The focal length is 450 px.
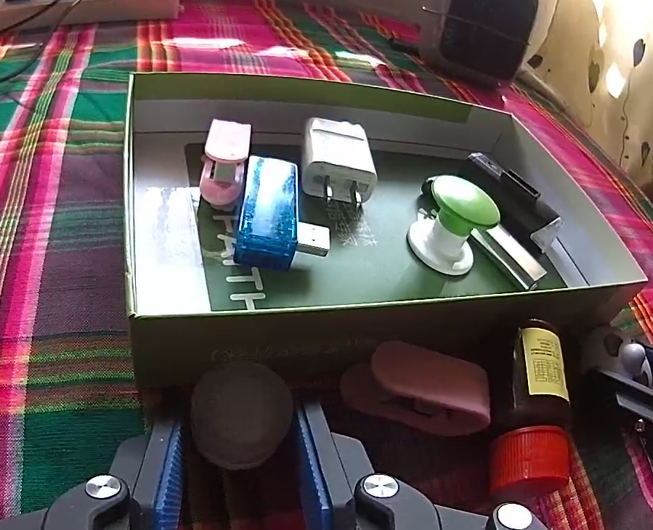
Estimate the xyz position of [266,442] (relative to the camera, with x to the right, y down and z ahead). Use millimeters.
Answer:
(-14, 46, 110)

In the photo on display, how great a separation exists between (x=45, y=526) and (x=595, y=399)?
20.2 cm

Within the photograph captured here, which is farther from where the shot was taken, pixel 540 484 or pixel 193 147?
pixel 193 147

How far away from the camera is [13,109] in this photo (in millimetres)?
205

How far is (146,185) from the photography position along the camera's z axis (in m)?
0.18

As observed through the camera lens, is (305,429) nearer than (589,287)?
Yes

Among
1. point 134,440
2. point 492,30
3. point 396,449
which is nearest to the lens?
point 134,440

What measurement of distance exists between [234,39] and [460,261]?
274 millimetres

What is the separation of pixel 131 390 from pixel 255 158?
0.11 meters

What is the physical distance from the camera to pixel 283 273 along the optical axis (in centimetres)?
16.9

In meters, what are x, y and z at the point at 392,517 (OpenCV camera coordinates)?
(0.014, 0.044, 0.070)

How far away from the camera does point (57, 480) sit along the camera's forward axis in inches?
3.77

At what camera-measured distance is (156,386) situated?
12.3cm

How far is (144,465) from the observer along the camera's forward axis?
0.08 meters

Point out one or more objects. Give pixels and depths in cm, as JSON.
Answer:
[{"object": "white charger", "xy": [339, 156], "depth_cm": 20.2}, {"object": "power strip", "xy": [56, 7], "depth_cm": 30.2}, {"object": "pink case", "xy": [426, 385], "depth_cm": 12.7}, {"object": "blue USB stick", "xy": [270, 214], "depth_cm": 16.7}, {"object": "grey round puck", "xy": [241, 432], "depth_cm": 10.9}]

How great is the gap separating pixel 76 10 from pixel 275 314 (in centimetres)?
38.1

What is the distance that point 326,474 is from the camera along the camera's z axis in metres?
0.08

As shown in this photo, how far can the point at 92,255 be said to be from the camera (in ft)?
0.50
